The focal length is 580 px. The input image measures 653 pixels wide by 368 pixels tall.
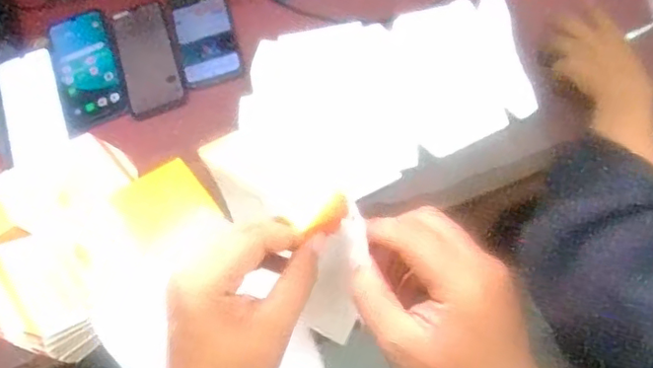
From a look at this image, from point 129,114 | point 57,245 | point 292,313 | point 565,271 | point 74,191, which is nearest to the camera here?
point 292,313

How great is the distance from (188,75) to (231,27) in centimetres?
8.7

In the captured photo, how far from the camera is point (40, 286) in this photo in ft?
1.874

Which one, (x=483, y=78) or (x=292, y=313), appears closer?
(x=292, y=313)

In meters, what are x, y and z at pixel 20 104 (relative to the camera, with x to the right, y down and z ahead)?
(-0.405, -0.106, 0.764)

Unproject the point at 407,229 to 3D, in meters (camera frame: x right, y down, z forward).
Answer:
(0.047, 0.026, 0.333)

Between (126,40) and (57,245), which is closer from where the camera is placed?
(57,245)

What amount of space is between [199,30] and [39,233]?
32.7 centimetres

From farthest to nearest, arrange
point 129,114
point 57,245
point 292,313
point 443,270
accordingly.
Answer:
point 129,114 → point 57,245 → point 292,313 → point 443,270

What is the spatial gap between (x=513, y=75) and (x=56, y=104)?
580 mm

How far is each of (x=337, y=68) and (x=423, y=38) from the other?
0.115m

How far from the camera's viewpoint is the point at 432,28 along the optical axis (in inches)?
28.76

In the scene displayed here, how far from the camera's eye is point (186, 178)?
0.652m

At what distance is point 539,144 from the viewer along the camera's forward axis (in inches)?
25.81

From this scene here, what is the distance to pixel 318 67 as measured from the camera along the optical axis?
29.02 inches

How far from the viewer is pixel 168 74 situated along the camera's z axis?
0.753 meters

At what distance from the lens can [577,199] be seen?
1.479 feet

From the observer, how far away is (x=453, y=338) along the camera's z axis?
0.319m

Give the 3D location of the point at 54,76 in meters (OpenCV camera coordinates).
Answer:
(-0.362, -0.143, 0.768)

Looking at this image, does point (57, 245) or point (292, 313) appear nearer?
point (292, 313)

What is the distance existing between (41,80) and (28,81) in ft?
0.064

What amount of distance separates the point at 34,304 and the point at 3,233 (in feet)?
0.311

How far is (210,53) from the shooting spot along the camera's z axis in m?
0.755
